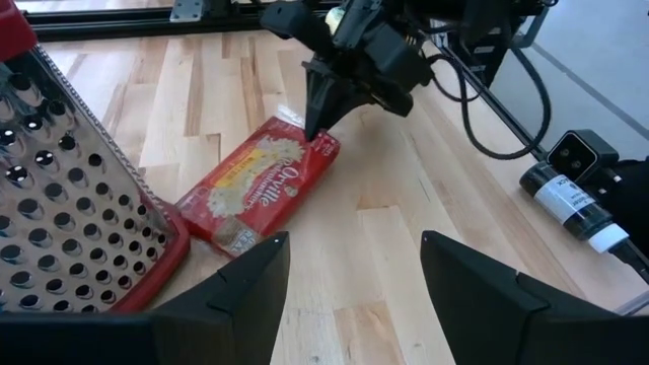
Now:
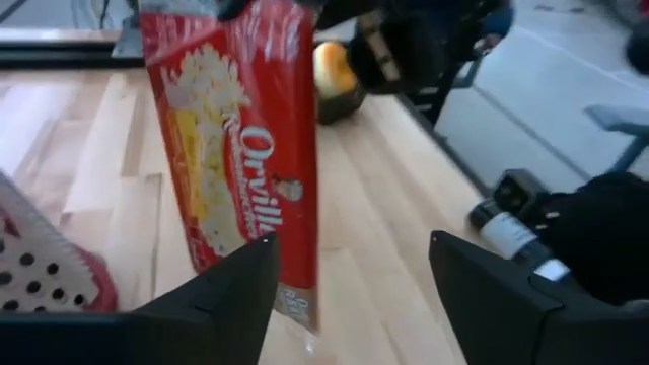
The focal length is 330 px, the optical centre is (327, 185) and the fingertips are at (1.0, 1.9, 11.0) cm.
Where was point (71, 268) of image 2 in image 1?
[154, 211]
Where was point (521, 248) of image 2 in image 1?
[578, 211]
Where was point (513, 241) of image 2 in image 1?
[570, 204]
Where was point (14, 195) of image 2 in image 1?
[107, 142]
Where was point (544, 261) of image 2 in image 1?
[601, 225]
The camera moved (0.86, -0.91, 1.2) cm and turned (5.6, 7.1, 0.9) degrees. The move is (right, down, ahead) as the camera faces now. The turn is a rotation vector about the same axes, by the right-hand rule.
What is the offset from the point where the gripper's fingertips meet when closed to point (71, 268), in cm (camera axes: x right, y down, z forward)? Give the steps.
Match in image 1: (154, 211)
Lens distortion: small, but the shift is too small to rely on once the turn is undone
Estimated depth ~ 20.6 cm
Right of the camera ~ -16.2 cm
Down from the camera ~ 5.2 cm
From the fingertips = (right, down, depth) - fingertips = (-16.2, 5.2, 20.6) - (1.0, 1.9, 11.0) = (-17.2, 3.3, 9.6) cm
Between the fingers? no
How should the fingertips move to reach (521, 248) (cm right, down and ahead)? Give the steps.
Match in image 1: (578, 211)
Lens distortion: small, but the shift is too small to rely on once the turn is undone
Estimated depth ~ 30.4 cm
Right of the camera ~ 18.1 cm
Down from the camera ~ 5.9 cm
From the fingertips = (right, down, depth) - fingertips = (18.1, 5.9, 30.4) - (1.0, 1.9, 11.0) = (17.1, 4.0, 19.4) cm
Between the fingers? no
